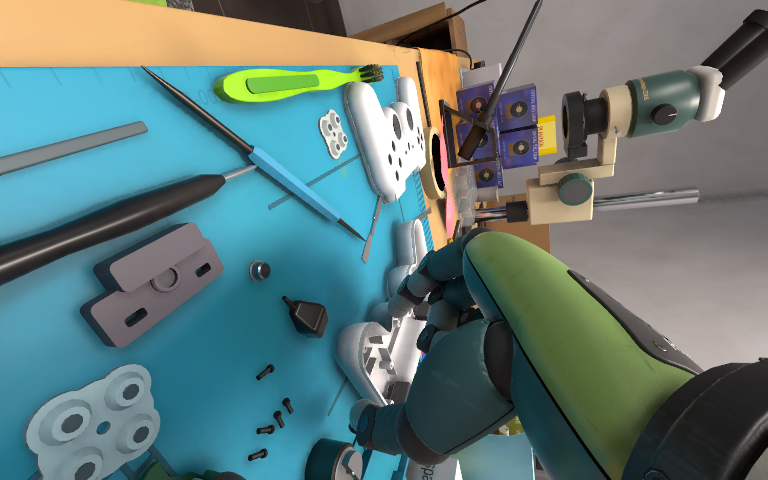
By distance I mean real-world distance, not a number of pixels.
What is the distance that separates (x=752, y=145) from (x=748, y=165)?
90mm

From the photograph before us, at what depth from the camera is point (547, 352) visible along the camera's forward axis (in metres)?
0.08

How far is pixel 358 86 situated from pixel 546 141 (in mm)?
1050

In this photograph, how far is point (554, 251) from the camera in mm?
1484

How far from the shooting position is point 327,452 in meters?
0.16

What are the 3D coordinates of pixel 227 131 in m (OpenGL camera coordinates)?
(-0.059, 0.041, -0.123)

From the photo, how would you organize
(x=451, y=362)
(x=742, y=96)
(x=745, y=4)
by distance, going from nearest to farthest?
1. (x=451, y=362)
2. (x=745, y=4)
3. (x=742, y=96)

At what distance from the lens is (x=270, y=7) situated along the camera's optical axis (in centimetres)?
130.6

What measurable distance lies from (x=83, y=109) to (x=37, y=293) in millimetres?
48

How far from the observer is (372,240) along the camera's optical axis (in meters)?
0.25

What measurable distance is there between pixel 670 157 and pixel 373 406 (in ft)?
6.61

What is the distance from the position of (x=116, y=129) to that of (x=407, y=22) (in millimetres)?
1161

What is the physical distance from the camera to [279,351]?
0.15 m

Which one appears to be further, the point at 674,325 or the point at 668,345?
the point at 674,325

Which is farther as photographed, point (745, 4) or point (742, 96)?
point (742, 96)

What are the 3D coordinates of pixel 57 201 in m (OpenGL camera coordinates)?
(-0.081, 0.009, -0.080)

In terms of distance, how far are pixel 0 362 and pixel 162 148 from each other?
0.220ft

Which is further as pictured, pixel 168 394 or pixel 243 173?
pixel 243 173

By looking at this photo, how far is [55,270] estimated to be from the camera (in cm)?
7.9

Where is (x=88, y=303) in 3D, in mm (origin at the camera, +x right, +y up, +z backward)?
(-75, -16, -83)

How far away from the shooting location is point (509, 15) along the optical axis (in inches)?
58.76

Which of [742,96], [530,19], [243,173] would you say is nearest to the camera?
[243,173]

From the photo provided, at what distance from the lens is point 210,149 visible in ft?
0.40
